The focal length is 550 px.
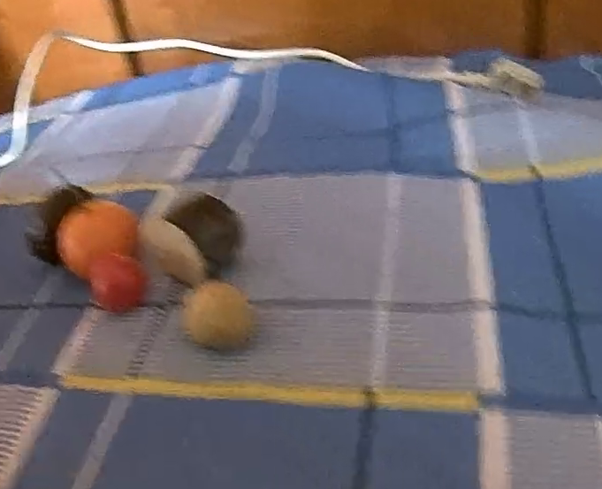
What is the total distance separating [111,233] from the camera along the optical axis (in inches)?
9.74

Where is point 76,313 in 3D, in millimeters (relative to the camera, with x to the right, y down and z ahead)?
(-106, 28, 240)

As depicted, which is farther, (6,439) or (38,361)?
(38,361)

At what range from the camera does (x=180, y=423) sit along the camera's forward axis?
178 mm

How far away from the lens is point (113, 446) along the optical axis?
17.3 centimetres

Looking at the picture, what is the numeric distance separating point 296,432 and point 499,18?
0.426 metres

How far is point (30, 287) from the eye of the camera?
0.868 ft

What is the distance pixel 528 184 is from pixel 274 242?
0.136 m

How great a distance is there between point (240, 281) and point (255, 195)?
0.072m

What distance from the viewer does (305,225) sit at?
266mm

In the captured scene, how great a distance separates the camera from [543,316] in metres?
0.196

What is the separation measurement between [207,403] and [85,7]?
1.568ft

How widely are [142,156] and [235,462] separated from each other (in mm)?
260

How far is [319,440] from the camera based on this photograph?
0.538 ft

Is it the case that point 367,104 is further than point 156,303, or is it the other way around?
point 367,104

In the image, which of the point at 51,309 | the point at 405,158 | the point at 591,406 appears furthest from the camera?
the point at 405,158

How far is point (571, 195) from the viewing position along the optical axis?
257 mm

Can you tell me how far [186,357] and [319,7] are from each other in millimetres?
377

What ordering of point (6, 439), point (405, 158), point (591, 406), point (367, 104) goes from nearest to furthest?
point (591, 406)
point (6, 439)
point (405, 158)
point (367, 104)

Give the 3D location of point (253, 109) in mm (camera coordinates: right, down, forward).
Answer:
(-35, -101, 392)

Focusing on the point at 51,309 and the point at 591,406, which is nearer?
the point at 591,406

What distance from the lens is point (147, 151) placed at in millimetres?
374

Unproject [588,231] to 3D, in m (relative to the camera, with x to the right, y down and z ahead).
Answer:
(0.136, -0.013, 0.237)
